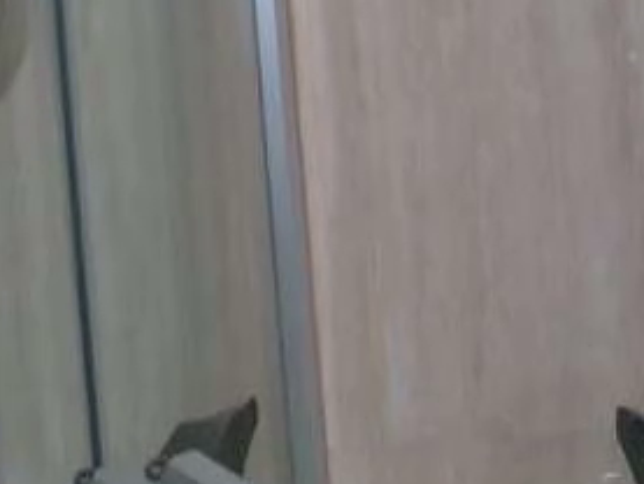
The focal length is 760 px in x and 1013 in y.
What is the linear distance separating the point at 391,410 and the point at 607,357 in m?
0.240

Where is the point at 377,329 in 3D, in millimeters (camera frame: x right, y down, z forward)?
(64, 72, 846)

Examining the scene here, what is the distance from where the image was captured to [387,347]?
84.5 cm

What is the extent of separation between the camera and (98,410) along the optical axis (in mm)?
530

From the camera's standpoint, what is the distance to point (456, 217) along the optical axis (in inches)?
31.99

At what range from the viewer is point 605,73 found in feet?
2.490

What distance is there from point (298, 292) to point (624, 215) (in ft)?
1.169

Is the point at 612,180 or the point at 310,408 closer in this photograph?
the point at 612,180

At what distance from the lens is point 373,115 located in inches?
32.61

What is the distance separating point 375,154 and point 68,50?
40.3 centimetres

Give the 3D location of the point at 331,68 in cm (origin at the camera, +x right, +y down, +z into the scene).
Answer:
(1.2, -14.4, 83.6)

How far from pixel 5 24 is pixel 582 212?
56.3 cm

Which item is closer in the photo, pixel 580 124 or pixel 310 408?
pixel 580 124

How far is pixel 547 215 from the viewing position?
2.580 feet

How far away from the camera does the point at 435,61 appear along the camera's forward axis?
805mm

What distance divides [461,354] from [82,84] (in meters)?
0.476

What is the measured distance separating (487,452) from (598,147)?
276 mm

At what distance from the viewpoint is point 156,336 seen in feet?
1.933

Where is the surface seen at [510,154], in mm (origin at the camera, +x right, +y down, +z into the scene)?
(203, -70, 792)

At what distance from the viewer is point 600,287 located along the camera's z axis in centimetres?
77.7
